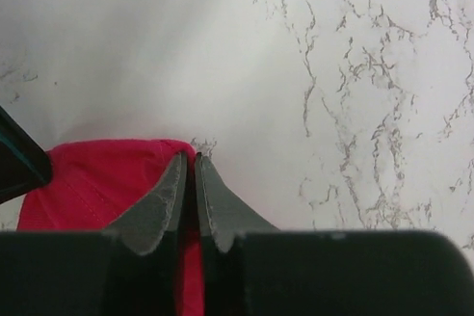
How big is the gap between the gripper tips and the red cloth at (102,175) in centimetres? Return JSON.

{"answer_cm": 3.9}

